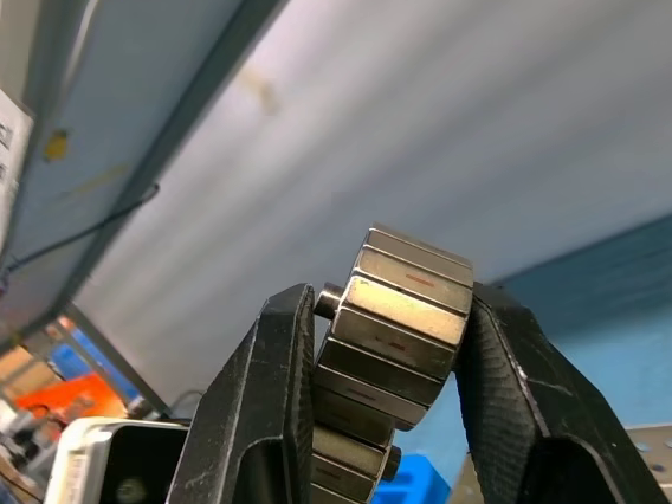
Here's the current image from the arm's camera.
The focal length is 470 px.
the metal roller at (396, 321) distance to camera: 8 cm
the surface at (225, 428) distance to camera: 6 cm
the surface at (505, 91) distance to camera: 47 cm
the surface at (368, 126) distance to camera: 56 cm
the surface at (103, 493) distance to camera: 13 cm
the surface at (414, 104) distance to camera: 52 cm
